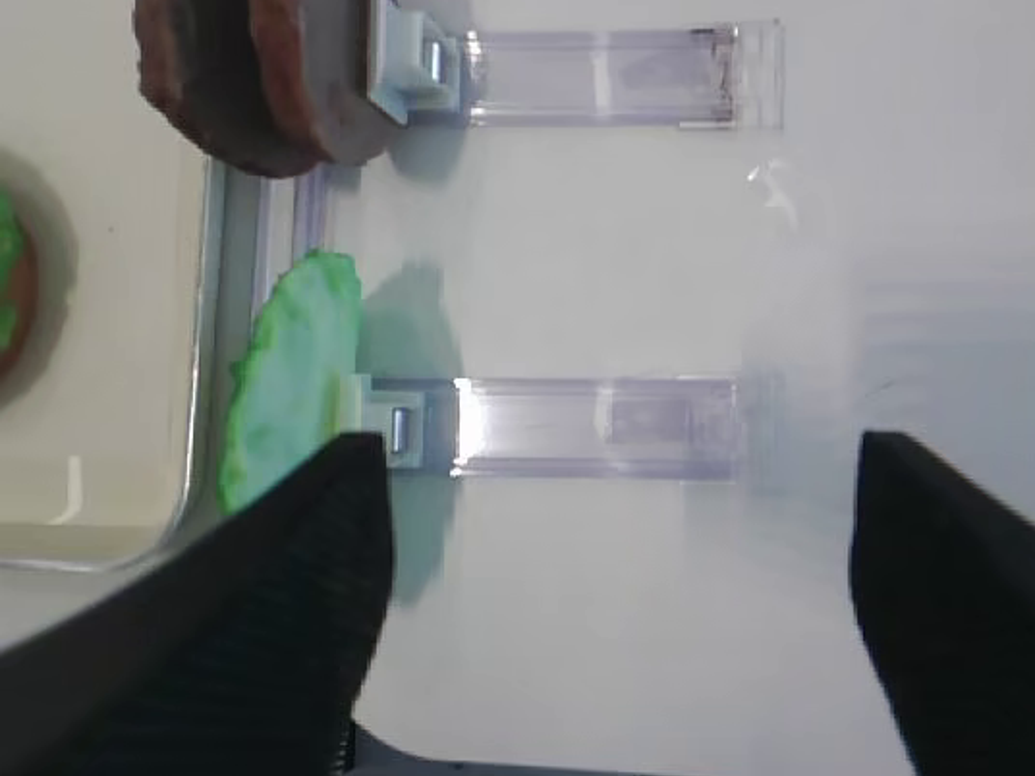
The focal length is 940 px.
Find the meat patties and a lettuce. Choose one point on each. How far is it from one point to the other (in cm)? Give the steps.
Meat patties: pixel (259, 22), depth ≈ 26.0 cm
Lettuce: pixel (290, 381), depth ≈ 26.2 cm
Gap in the image plane ≈ 9.9 cm
Depth gap = 26.2 - 26.0 = 0.2 cm
Straight-line distance = √(gap in the image plane² + depth gap²) = √(9.9² + 0.2²) = 9.9 cm
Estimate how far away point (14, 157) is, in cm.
36.2
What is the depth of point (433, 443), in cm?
33.9
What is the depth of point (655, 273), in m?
0.337
